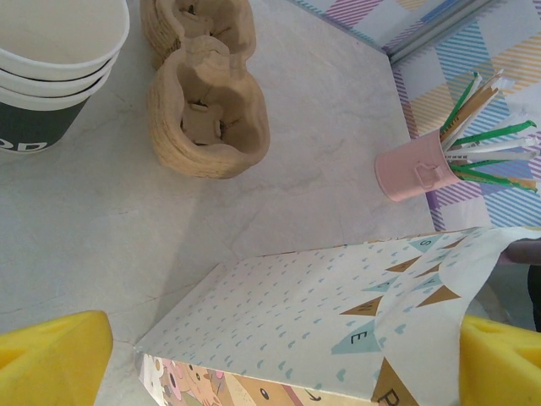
> The gripper should point straight at the white cup located at 53,40. How far must it move in each in-plane direction? No need to be exact.
That's 11 centimeters to the left and 7 centimeters up.
> Tell the distance of the fingers tips to the patterned paper located at 357,321. No need to be exact.
I estimate 4 centimeters.
> If the gripper moves 7.1 centimeters in the direction it points, is it still short of the white cup located at 53,40, or not? Answer yes or no.
yes
